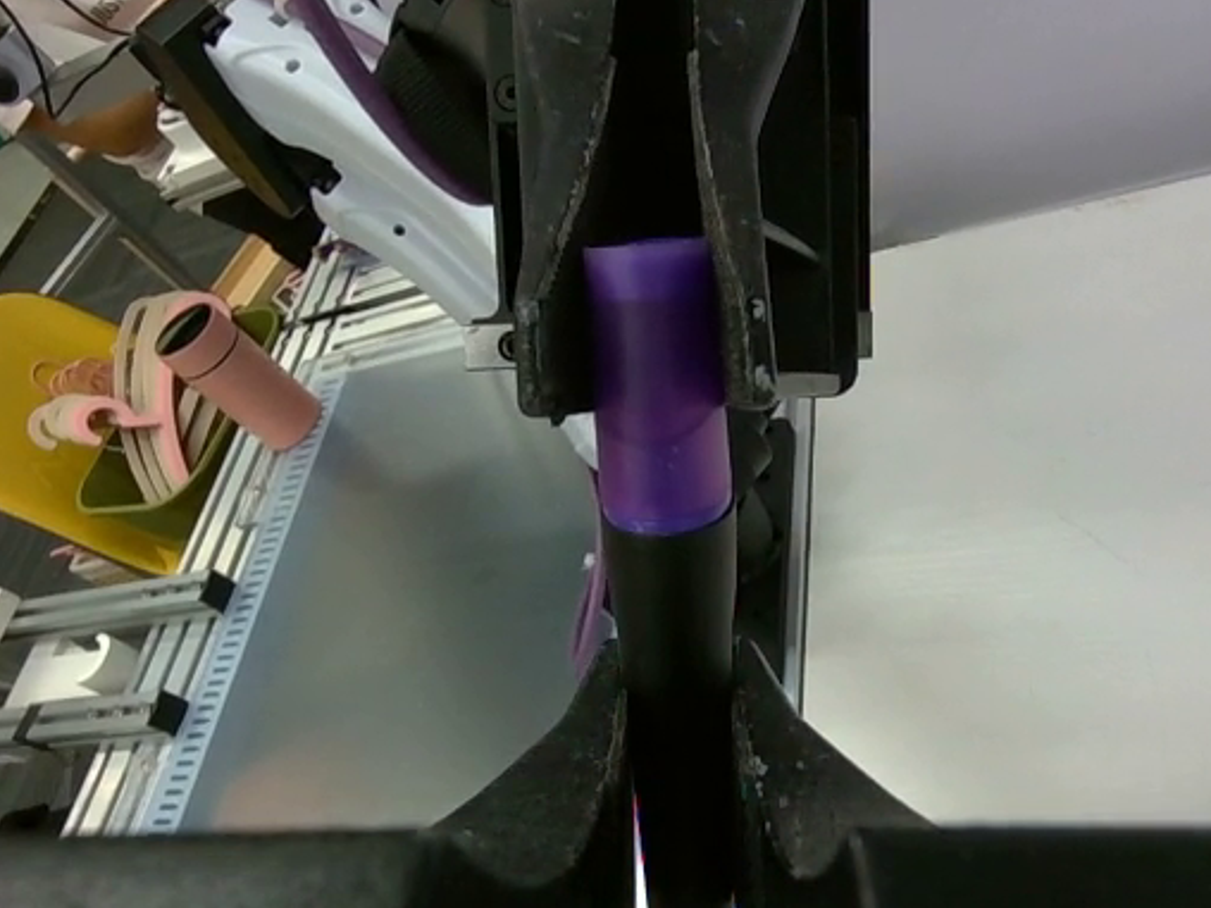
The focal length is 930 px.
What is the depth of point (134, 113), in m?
1.23
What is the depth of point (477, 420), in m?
0.78
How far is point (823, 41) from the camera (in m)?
0.15
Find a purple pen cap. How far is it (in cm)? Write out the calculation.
Position in the image: (663, 437)
Opposite edges: (650, 242), (667, 532)
Apparent size = √((667 - 650)² + (532 - 242)²) = 290 px
Real size ≈ 3.0 cm
Depth = focal length · real size / apparent size = 930 · 3.0 / 290 = 9.6 cm
